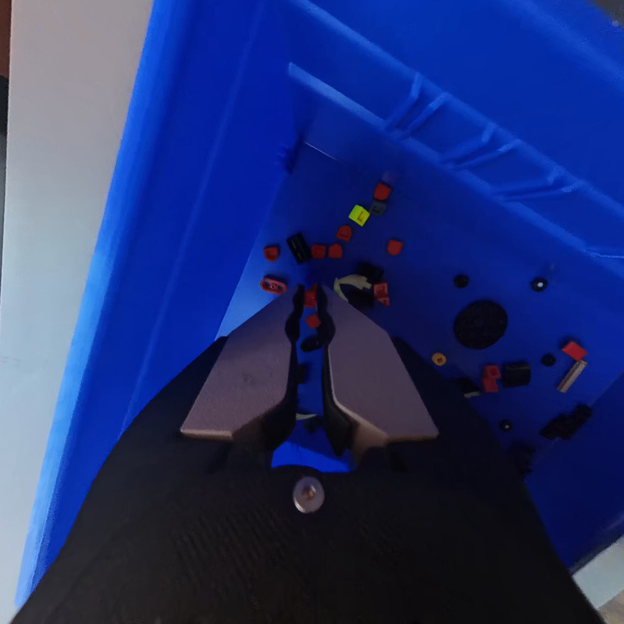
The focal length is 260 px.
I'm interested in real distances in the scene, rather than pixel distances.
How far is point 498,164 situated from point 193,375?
115mm

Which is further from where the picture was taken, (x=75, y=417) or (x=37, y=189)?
(x=37, y=189)

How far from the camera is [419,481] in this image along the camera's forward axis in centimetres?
5.2

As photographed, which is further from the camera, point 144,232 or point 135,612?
point 144,232

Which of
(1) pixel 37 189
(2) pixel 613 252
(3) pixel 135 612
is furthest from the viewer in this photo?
(1) pixel 37 189

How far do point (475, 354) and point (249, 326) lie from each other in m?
0.154

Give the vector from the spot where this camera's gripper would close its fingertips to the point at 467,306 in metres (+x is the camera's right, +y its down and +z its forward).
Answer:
(0.097, 0.012, 0.011)

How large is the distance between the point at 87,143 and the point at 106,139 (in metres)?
0.010

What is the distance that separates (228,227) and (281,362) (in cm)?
5.9

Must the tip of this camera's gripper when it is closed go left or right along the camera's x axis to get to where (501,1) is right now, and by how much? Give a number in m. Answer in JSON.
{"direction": "right", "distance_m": 0.032}

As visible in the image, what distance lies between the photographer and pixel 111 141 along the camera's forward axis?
0.138 m

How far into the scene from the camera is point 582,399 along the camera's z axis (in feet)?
0.610

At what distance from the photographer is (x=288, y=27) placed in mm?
69

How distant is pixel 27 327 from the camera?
16.9 cm

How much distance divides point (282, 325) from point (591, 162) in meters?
0.098

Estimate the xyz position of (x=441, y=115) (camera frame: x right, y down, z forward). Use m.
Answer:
(0.037, -0.056, 0.074)

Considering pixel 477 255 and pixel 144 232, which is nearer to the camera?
pixel 144 232

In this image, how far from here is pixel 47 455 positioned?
73mm

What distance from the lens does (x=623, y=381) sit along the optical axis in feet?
0.583

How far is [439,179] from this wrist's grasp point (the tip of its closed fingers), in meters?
0.080

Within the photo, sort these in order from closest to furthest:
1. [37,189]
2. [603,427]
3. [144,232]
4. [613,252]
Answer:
[144,232], [613,252], [37,189], [603,427]

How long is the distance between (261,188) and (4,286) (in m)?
0.176

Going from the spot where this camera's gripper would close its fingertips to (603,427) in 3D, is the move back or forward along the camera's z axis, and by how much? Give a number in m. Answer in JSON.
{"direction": "forward", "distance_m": 0.026}

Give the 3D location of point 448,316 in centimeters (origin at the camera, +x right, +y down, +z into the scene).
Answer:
(8.7, 0.3, 16.6)

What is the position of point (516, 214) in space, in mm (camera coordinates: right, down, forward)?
(82, -39, 105)

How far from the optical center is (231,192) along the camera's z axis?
0.092 metres

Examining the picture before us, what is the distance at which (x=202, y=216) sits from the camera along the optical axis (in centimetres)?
8.2
